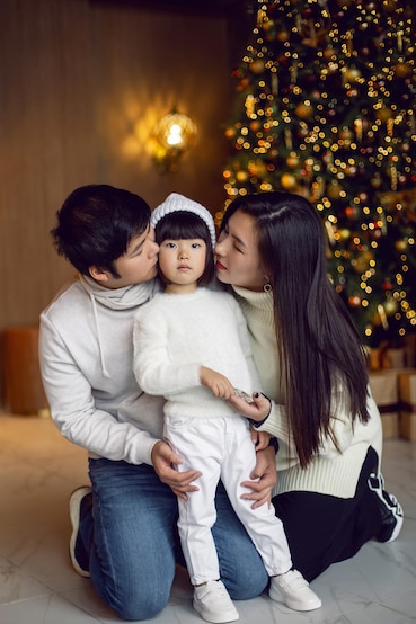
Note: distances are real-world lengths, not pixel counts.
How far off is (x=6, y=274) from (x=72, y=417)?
11.9 feet

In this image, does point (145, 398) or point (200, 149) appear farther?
point (200, 149)

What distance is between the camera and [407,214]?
484 centimetres

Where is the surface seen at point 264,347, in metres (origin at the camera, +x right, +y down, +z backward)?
(0.16, 0.10, -2.58)

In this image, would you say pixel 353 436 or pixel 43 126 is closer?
pixel 353 436

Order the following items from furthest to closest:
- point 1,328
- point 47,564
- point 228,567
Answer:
point 1,328, point 47,564, point 228,567

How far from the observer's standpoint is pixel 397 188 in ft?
15.9

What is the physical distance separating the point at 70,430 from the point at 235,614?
0.66 m

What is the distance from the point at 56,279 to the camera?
242 inches

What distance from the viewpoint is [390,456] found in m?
4.02

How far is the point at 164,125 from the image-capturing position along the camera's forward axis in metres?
6.40

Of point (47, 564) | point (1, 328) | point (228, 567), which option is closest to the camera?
point (228, 567)

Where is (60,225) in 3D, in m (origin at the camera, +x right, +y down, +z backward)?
(-0.39, -0.23, -2.46)

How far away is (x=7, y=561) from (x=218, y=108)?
450 cm

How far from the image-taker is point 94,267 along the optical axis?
2449 mm

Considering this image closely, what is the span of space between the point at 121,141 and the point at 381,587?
14.6ft

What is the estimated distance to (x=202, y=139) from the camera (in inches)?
263

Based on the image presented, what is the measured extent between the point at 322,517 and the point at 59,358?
0.86 meters

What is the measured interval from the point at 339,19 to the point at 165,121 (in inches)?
77.5

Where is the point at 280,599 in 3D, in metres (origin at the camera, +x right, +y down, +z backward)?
(0.19, 0.76, -2.43)

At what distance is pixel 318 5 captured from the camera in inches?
184

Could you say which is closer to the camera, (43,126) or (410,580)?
(410,580)

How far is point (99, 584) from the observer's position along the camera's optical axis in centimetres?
245
